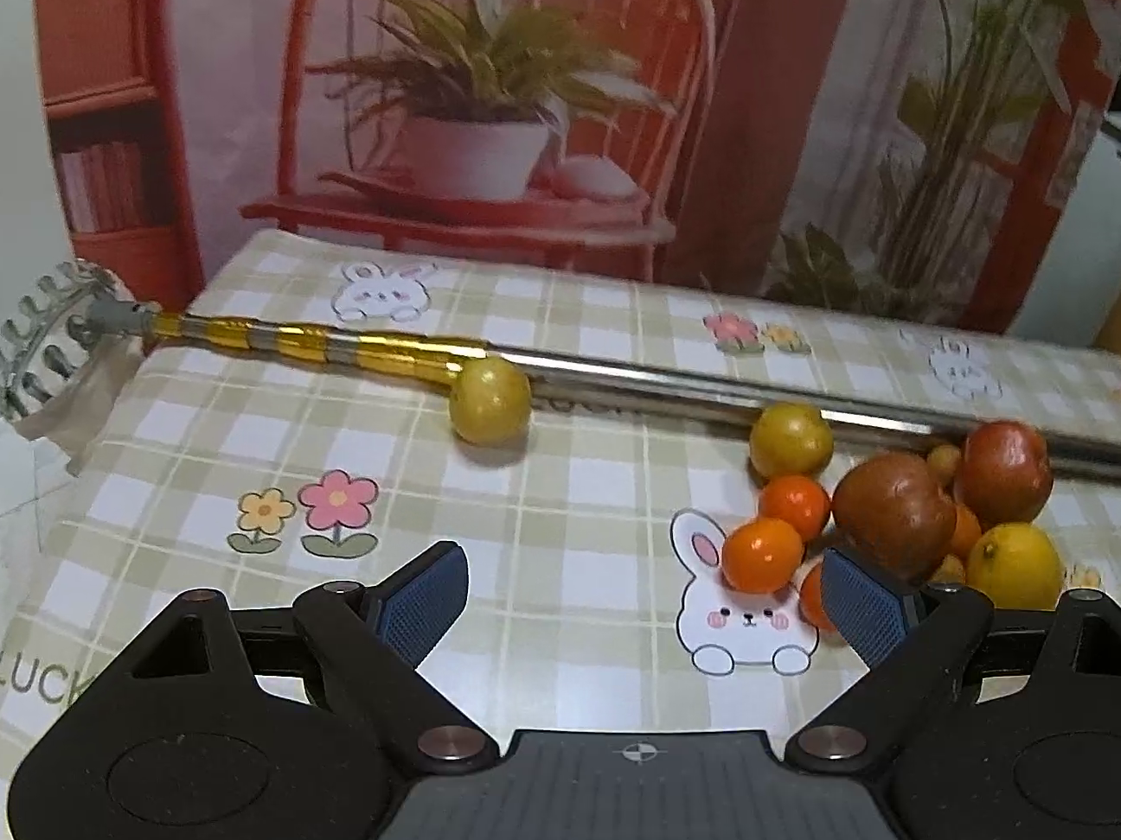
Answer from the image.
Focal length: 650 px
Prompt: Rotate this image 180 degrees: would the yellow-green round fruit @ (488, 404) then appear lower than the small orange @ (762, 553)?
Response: Yes.

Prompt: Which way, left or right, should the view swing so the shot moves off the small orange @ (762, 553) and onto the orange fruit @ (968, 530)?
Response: Right.

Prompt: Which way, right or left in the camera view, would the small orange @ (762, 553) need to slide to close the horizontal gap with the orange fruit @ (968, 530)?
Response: Right.

